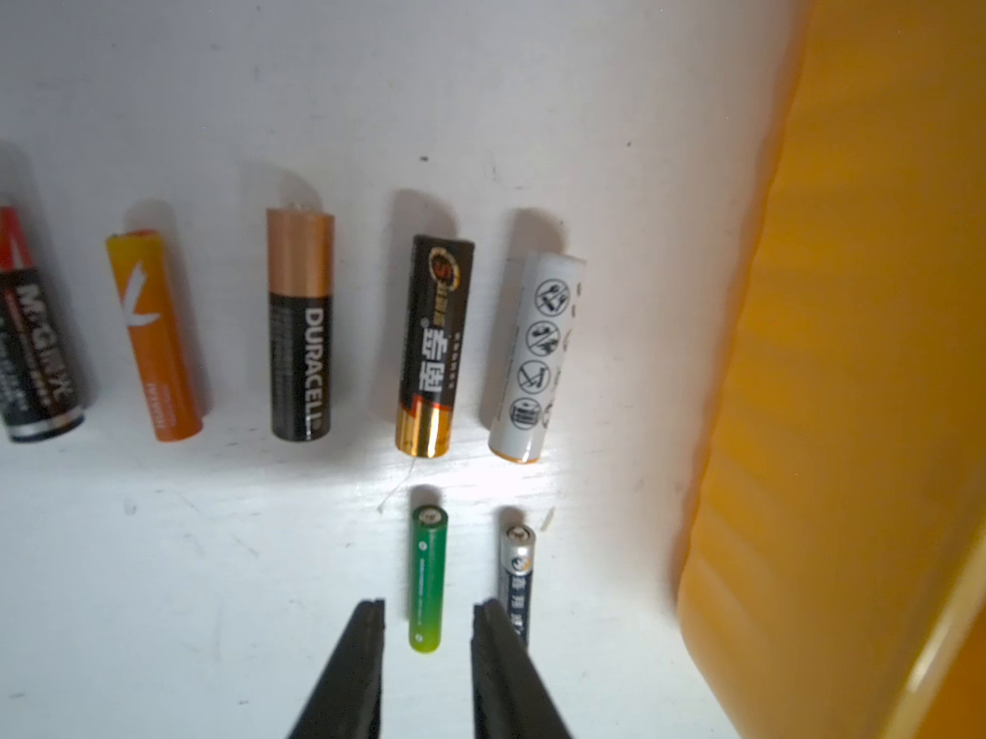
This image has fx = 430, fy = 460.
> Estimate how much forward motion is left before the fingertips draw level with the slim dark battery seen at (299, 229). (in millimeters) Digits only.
27
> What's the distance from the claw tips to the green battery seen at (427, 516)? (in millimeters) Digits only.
28
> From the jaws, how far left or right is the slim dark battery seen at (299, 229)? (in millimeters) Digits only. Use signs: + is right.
-27
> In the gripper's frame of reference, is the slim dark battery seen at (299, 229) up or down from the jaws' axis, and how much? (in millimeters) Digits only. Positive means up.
74
